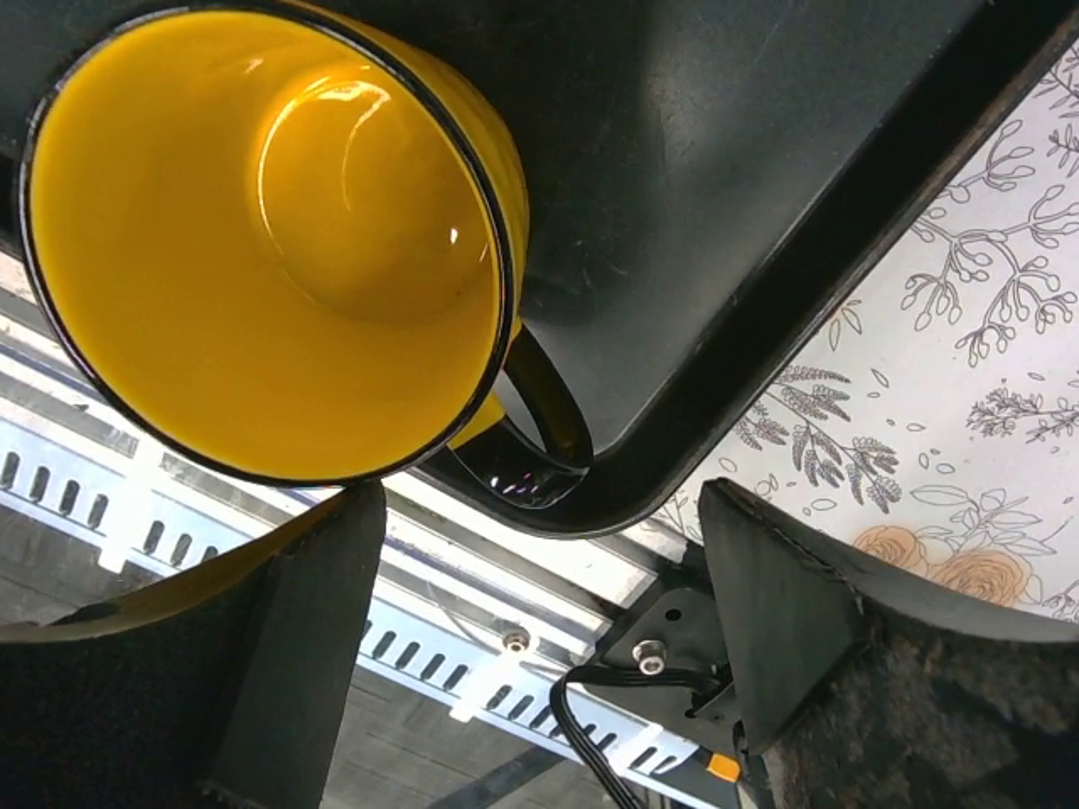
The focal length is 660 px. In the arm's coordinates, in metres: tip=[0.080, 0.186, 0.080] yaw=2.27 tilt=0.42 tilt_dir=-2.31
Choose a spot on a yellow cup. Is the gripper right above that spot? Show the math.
Yellow cup: pixel (275, 206)
Spot straight below the gripper: (544, 479)
Gap right in the picture ≈ -0.074 m
Gap up in the picture ≈ 0.055 m
Picture right, in the arm's axes = (cos(yaw), sin(yaw)) = (cos(2.27), sin(2.27)) = (-0.644, 0.765)
Picture up, in the arm's axes = (-sin(yaw), cos(yaw)) = (-0.765, -0.644)
Move = gap right * picture right + gap up * picture up = -0.074 * (-0.644, 0.765) + 0.055 * (-0.765, -0.644) = (0.006, -0.092) m
Target = tip + move = (0.080, 0.186) + (0.006, -0.092) = (0.086, 0.094) m
Length of the move = sqrt(0.006^2 + (-0.092)^2) = 0.092 m
Lined up (within 0.02 m)? 0.092 >= 0.02, so no
